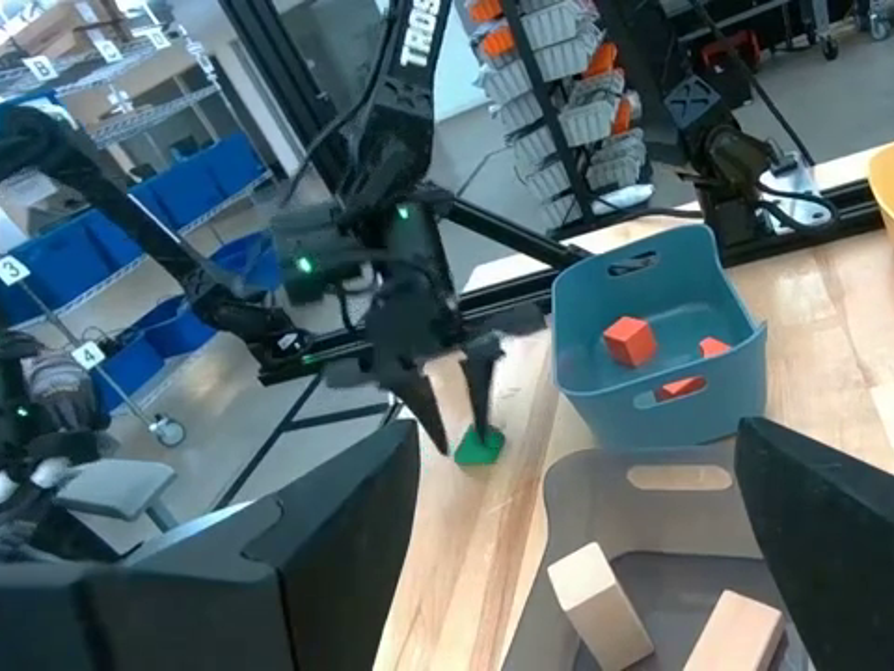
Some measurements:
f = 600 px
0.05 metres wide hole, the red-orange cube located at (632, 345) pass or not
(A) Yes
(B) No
A
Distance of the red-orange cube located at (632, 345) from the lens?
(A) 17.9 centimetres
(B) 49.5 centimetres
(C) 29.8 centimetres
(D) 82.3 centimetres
B
